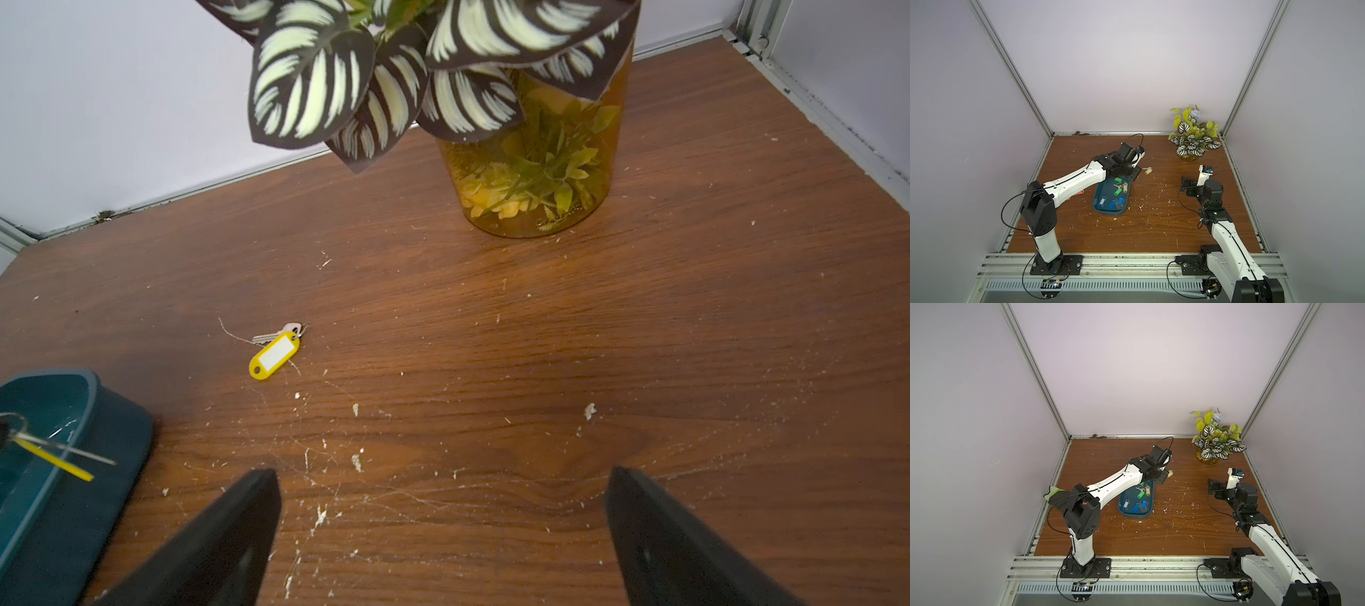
Along the tool axis, the storage box at column 114, row 436 sits beyond the tool tip by 5.3 inches.
Laterally, the storage box at column 114, row 436 lies away from the gripper tips by 9.8 inches to the left.
